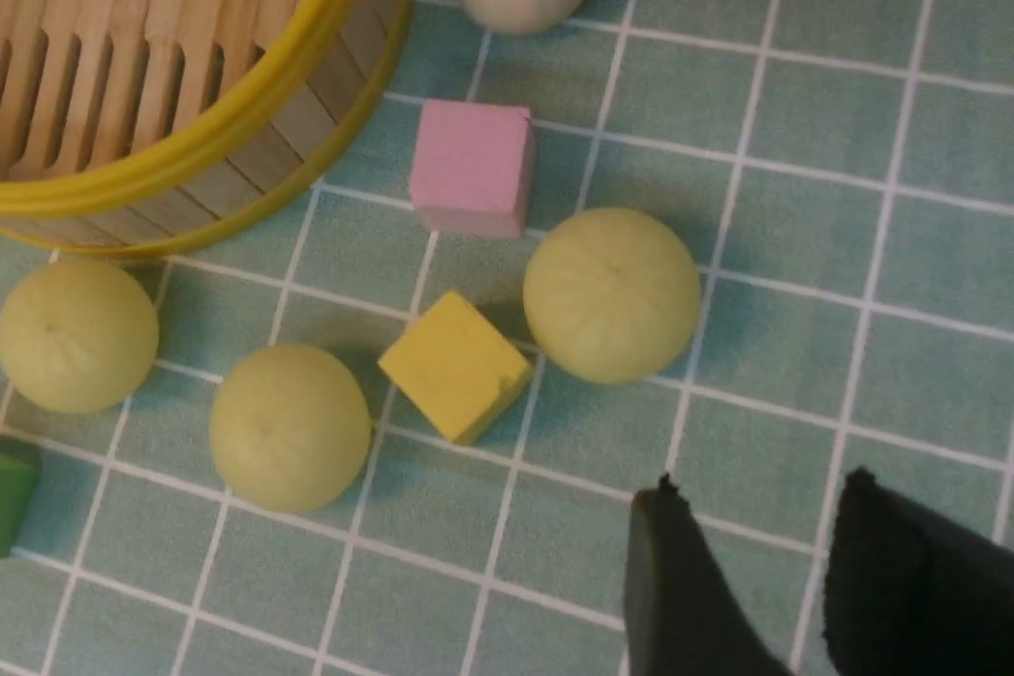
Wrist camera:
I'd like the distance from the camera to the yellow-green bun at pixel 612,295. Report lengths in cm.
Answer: 26.2 centimetres
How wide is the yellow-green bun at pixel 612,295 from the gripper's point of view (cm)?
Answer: 5.4 centimetres
